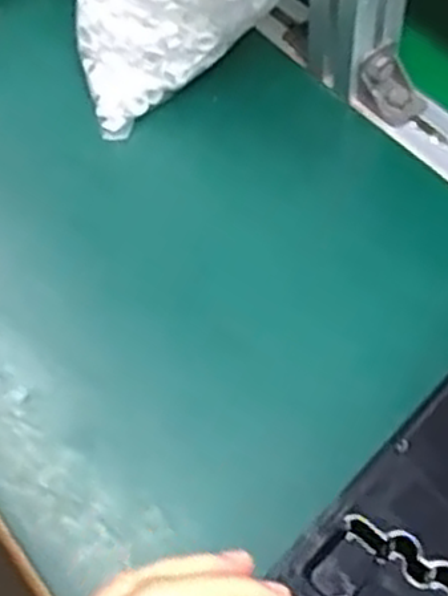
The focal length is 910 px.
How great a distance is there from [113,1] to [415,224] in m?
0.21

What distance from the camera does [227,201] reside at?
1.675ft

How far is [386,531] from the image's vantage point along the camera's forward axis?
1.123 ft

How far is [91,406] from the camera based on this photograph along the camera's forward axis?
1.467ft

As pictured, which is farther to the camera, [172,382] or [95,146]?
[95,146]

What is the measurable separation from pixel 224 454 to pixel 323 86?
250 mm

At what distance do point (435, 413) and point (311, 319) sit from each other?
11.4 cm

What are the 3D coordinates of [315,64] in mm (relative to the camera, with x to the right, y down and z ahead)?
(57, -145, 554)

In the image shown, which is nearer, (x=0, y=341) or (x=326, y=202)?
(x=0, y=341)

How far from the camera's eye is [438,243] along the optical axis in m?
0.49

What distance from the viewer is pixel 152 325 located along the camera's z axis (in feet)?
1.53

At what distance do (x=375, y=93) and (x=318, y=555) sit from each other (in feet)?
0.98

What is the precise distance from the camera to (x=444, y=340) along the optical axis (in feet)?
1.48

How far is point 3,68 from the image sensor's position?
0.59 metres

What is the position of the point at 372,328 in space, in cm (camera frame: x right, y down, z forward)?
(7.5, 1.5, 46.2)

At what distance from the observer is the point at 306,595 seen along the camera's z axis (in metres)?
0.34

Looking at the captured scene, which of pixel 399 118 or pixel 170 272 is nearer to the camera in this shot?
pixel 170 272

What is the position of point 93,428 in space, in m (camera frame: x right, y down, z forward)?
(-0.062, 0.061, 0.442)

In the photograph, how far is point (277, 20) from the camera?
23.00 inches

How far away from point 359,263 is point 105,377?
0.15m

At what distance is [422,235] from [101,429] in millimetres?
201
